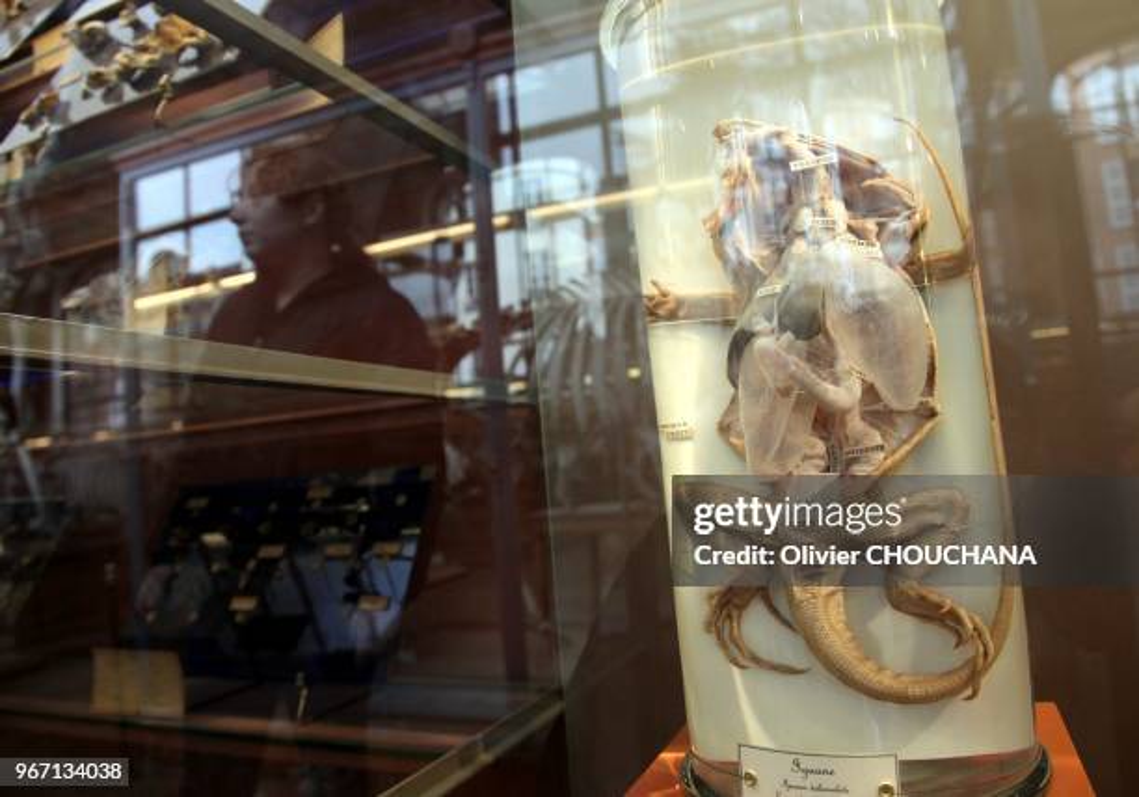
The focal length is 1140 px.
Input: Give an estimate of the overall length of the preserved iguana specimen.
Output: I'd guess 0.410 m.
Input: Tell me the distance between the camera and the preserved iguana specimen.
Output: Depth: 0.804 m.
